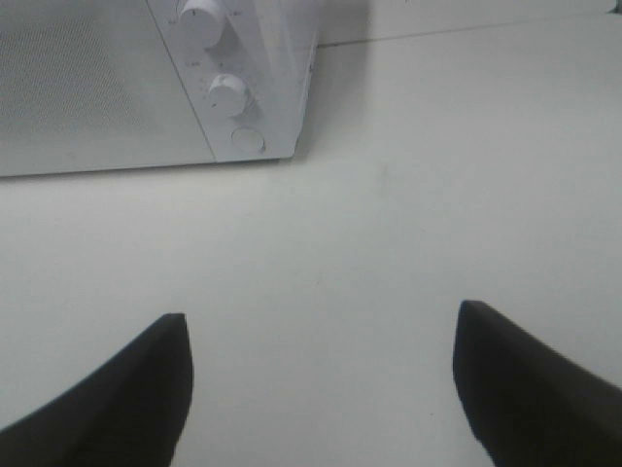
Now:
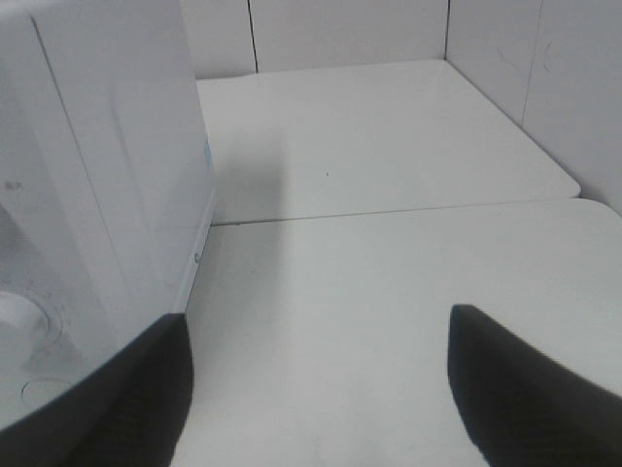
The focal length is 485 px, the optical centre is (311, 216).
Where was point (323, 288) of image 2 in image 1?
[395, 85]
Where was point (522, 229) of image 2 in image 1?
[554, 38]
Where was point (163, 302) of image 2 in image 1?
[296, 92]
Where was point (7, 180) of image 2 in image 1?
[233, 14]
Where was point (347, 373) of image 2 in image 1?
[407, 131]
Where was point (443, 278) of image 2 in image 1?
[482, 76]
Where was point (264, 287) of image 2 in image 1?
[356, 86]
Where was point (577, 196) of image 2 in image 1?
[613, 10]
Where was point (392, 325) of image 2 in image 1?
[439, 106]
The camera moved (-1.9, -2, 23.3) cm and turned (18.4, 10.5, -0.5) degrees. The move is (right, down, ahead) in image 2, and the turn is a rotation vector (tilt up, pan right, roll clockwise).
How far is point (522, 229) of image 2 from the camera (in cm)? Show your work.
In image 1: (554, 38)
Lens distortion: small
Without the rotation = (554, 38) rotated by (-18.4, -10.5, 0.5) degrees = (441, 209)
Shift in x = 441 - 522 = -81 px
Pixels from centre = 441 - 311 = 130 px
Depth = (focal length * move right - pixels from centre * move ahead) / shift = (485 * (-1.9) - 130 * 23.3) / (-81) = (-921.5 - 3029) / (-81) = -3950.5 / (-81) = 48.8 cm
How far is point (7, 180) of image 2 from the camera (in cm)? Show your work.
In image 1: (233, 14)
Lens distortion: small
Without the rotation = (233, 14) rotated by (-18.4, -10.5, 0.5) degrees = (148, 175)
Shift in x = 148 - 7 = 141 px
Pixels from centre = 148 - 311 = -163 px
Depth = (focal length * move right - pixels from centre * move ahead) / shift = (485 * (-1.9) - (-163) * 23.3) / 141 = (-921.5 - (-3797.9)) / 141 = 2876.4 / 141 = 20.4 cm
